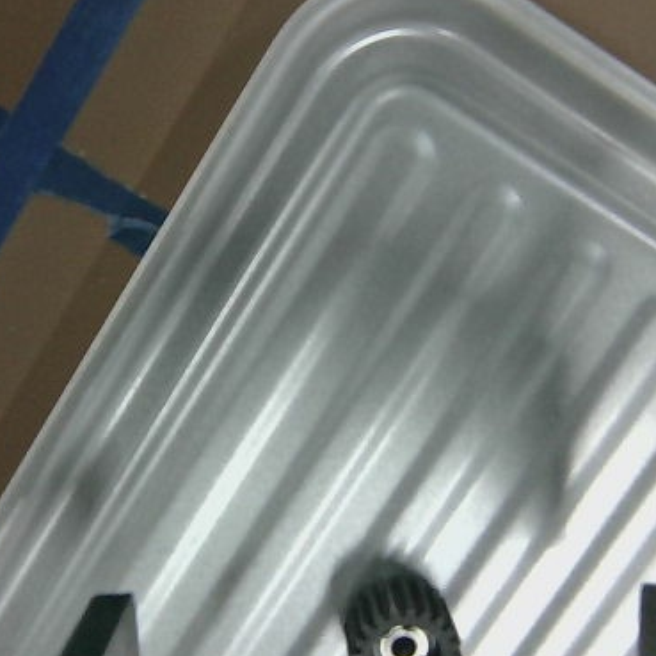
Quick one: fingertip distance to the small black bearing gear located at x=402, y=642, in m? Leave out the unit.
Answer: 0.006
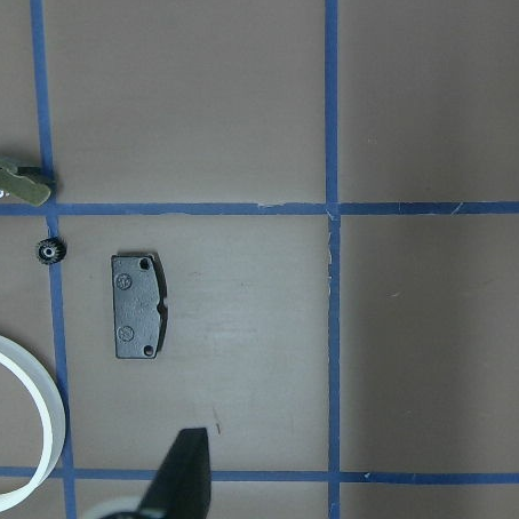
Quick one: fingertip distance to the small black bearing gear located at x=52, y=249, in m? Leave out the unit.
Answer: 0.375
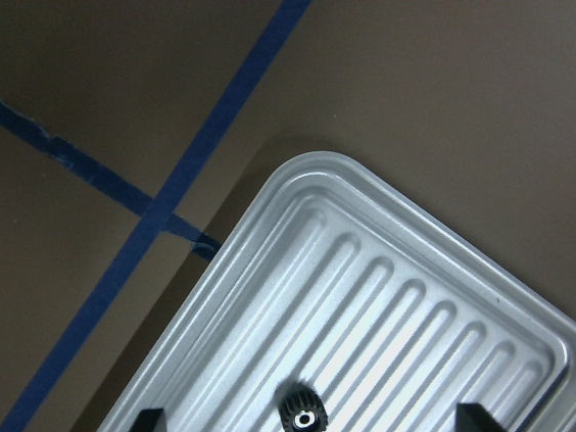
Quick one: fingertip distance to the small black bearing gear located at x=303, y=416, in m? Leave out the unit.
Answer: 0.069
